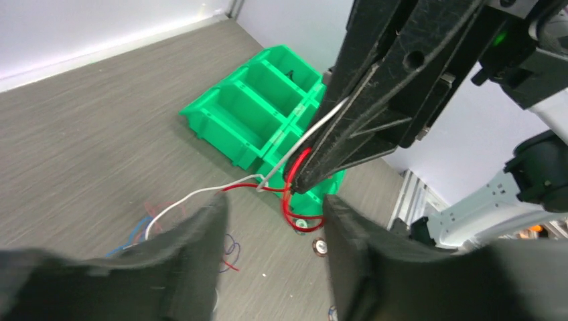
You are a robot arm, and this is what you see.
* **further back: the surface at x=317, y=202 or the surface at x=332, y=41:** The surface at x=332, y=41
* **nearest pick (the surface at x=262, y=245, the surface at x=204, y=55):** The surface at x=262, y=245
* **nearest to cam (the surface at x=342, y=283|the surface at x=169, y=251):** The surface at x=169, y=251
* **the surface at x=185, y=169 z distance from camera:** 0.540 meters
